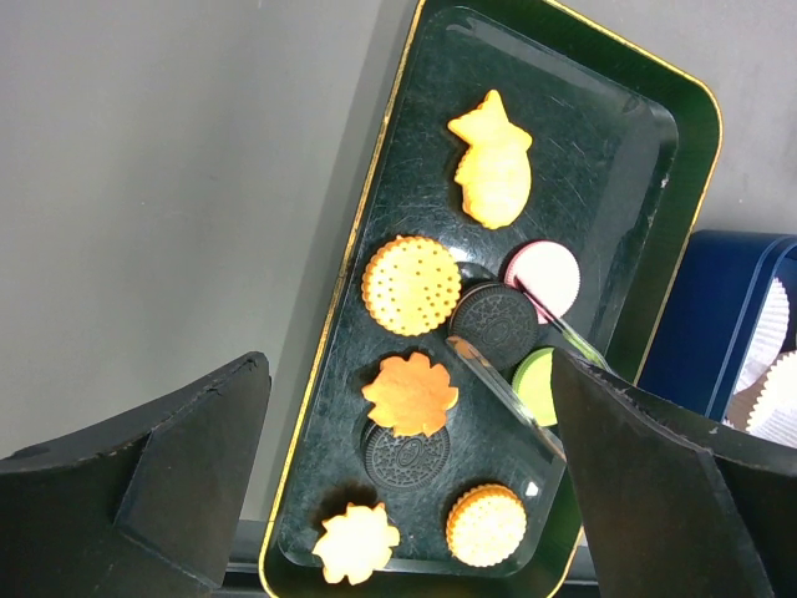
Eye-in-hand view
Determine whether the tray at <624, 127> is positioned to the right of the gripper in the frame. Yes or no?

Yes

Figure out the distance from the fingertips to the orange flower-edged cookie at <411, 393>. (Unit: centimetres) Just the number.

9.1

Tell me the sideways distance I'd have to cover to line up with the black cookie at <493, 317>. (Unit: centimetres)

right by 4.3

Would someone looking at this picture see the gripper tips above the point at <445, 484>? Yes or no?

Yes

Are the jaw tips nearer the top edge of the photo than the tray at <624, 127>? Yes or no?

No

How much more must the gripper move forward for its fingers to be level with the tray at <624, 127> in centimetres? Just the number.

16.3

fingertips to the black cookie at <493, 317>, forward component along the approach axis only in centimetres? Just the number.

7.0

